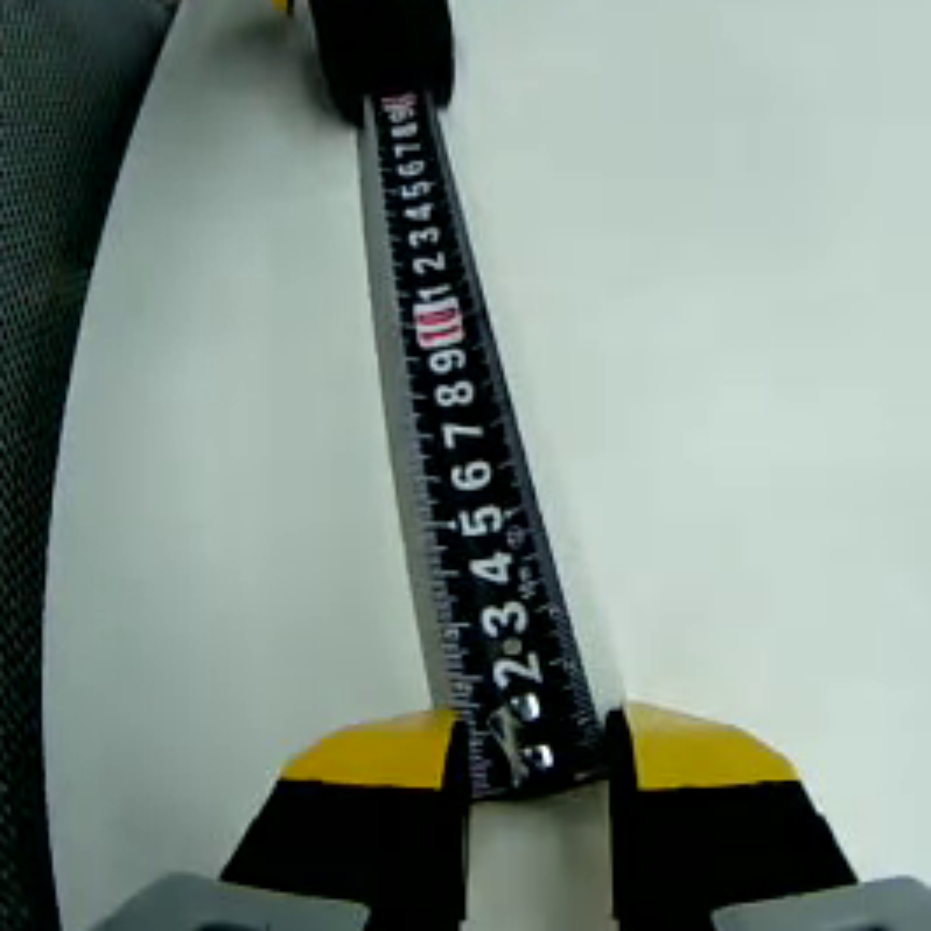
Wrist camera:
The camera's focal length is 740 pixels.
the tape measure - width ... 3 cm
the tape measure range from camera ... 13 cm
